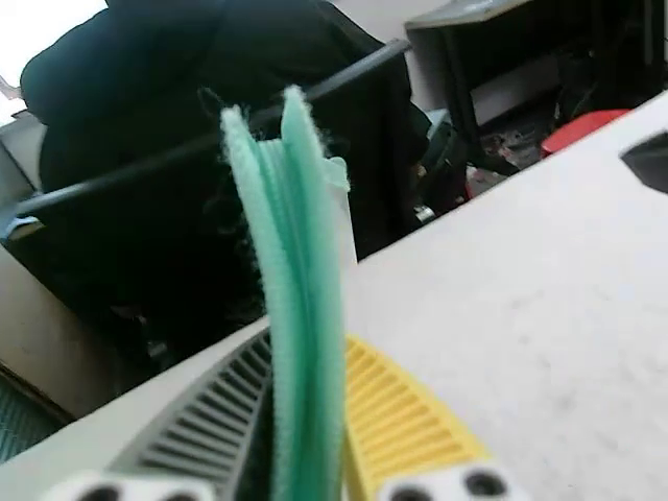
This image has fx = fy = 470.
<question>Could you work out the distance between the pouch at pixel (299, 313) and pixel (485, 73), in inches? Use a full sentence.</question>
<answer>As the crow flies, the pouch at pixel (299, 313) to pixel (485, 73) is 100 in.</answer>
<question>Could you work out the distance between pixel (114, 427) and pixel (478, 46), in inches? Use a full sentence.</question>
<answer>As the crow flies, pixel (114, 427) to pixel (478, 46) is 94 in.</answer>
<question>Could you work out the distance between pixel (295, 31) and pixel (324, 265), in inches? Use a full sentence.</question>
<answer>As the crow flies, pixel (295, 31) to pixel (324, 265) is 25 in.</answer>
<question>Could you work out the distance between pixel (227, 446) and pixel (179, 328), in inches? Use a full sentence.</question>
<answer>As the crow flies, pixel (227, 446) to pixel (179, 328) is 24 in.</answer>
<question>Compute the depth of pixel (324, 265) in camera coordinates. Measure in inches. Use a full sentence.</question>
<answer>Pixel (324, 265) is at a depth of 4 in.</answer>
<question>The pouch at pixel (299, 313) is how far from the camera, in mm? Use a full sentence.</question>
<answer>Relative to the camera, the pouch at pixel (299, 313) sits at a depth of 108 mm.</answer>
